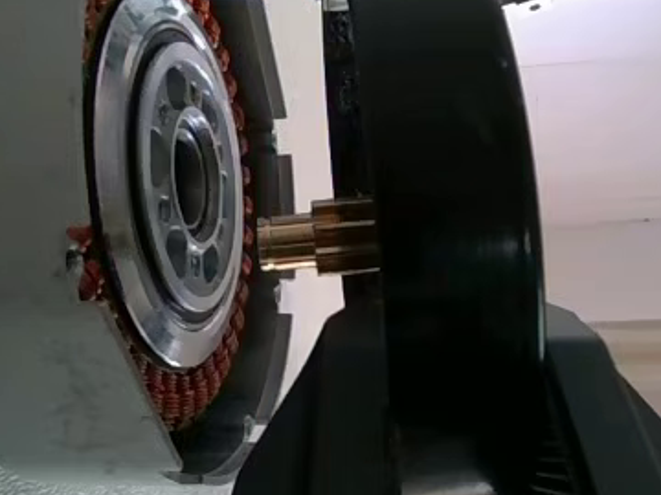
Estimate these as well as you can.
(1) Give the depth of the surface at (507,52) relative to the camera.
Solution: 0.071 meters
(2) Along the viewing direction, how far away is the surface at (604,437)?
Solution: 0.063 meters
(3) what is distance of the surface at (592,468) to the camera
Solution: 0.060 meters
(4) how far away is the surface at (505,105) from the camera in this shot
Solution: 0.069 meters
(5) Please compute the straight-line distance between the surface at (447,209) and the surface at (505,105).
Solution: 0.012 meters
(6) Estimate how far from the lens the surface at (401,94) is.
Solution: 0.069 meters
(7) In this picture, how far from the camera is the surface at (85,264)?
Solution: 0.077 meters
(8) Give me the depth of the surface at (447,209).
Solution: 0.067 meters
